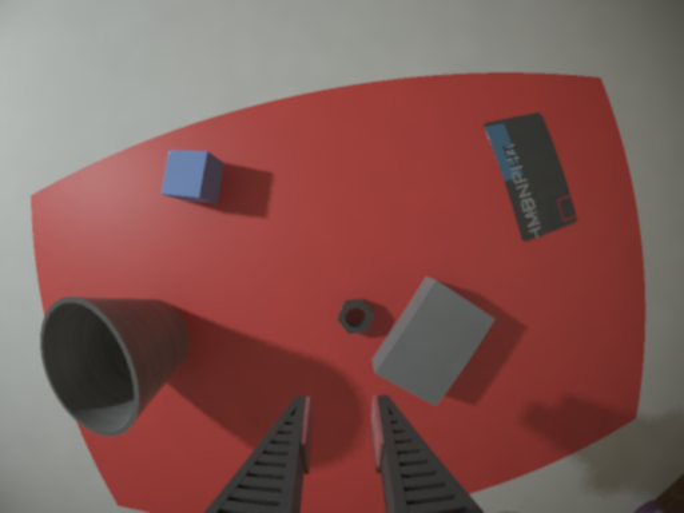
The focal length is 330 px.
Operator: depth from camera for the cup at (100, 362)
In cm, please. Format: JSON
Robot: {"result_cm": 17.0}
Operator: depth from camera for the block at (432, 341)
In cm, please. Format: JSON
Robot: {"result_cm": 17.9}
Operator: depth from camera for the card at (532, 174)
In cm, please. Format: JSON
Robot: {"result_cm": 19.8}
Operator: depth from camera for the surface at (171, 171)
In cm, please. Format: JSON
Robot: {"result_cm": 17.6}
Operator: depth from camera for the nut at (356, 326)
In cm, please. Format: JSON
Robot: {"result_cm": 19.6}
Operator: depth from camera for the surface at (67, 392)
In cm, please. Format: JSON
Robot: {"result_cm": 13.5}
